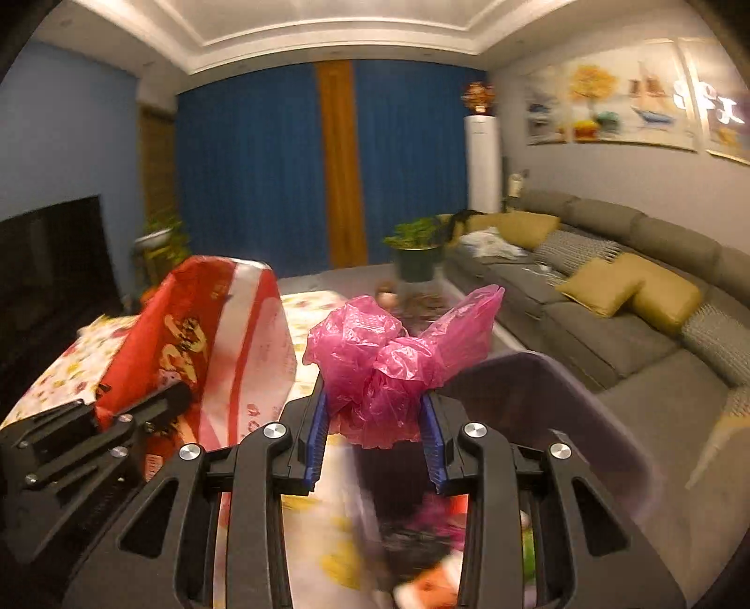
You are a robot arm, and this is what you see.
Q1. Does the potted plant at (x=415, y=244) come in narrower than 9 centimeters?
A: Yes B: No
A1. B

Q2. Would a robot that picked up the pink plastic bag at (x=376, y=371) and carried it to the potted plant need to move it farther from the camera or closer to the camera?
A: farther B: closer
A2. A

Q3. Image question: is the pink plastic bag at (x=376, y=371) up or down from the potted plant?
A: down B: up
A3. A

